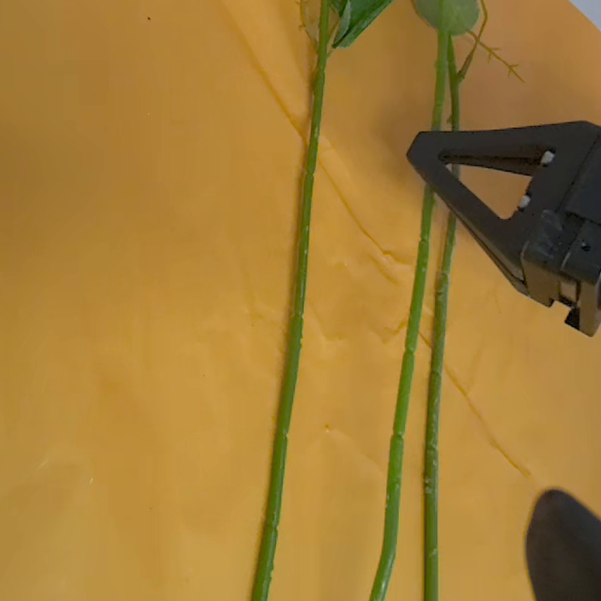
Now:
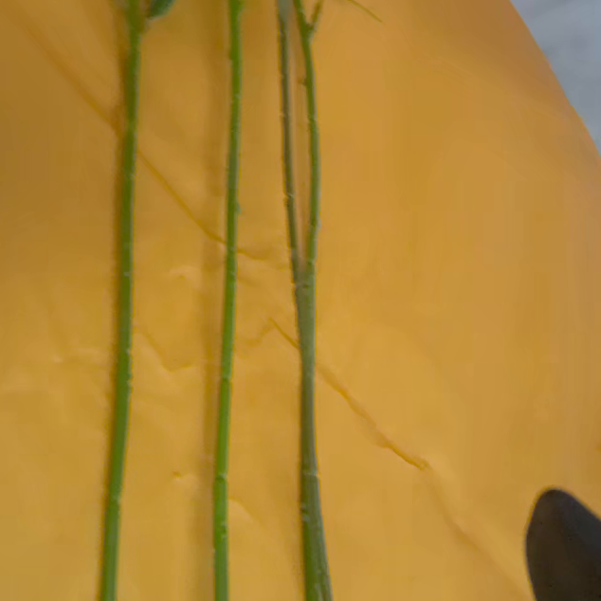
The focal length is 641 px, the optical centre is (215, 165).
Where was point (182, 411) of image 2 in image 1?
[336, 376]
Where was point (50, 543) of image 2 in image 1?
[232, 457]
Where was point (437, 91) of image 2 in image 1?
hidden
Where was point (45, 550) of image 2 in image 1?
[229, 462]
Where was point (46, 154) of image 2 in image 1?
[249, 145]
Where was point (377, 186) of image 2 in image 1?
hidden
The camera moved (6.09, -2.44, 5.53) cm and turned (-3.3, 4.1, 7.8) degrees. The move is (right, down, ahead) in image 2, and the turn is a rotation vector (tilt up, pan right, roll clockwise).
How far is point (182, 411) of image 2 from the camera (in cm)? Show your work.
Same point in image 1: (336, 376)
Lens distortion: small, but non-square pixels can throw off triangulation
Depth by eye ≈ 26.3 cm
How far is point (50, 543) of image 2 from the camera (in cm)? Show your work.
Same point in image 1: (232, 457)
Lens distortion: small, but non-square pixels can throw off triangulation
Depth by eye ≈ 22.7 cm
